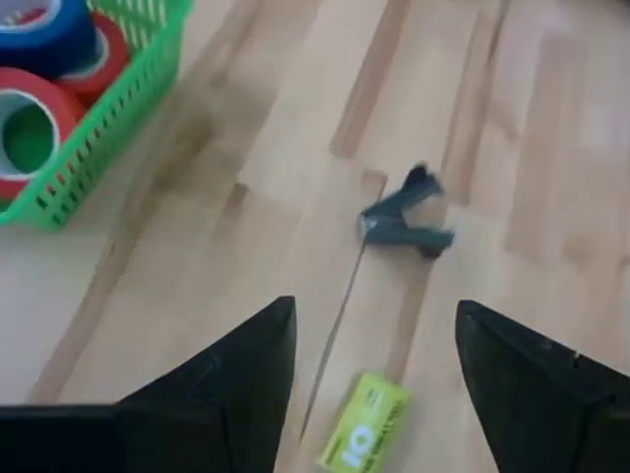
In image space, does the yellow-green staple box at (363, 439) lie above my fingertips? No.
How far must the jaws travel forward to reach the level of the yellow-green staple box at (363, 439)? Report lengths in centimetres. Approximately 8.5 centimetres.
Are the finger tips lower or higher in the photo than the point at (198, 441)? In the photo, the finger tips appear higher than the point at (198, 441).
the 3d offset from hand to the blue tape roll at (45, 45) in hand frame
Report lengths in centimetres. Looks like 15.6 centimetres to the left, 7.6 centimetres up and 13.4 centimetres forward.
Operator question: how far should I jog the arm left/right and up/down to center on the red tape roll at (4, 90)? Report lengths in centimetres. Adjust 17.6 centimetres to the left and 5.5 centimetres up.
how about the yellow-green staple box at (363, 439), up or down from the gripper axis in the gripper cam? That's a move down.
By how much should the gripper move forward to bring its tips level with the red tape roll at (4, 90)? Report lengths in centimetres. About 12.6 centimetres, forward only.
